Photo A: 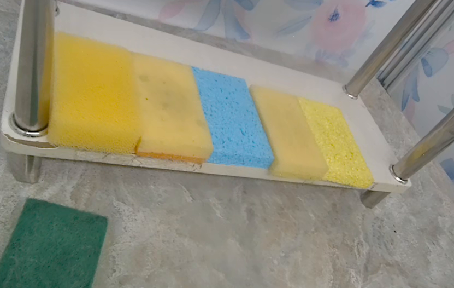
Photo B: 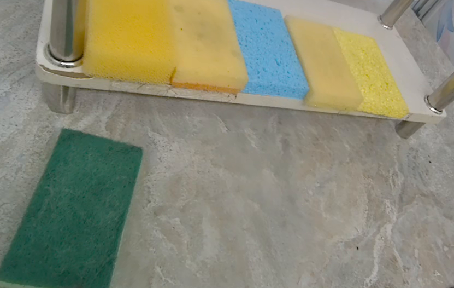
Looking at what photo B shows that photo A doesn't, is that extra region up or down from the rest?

down

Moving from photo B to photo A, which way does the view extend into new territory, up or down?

up

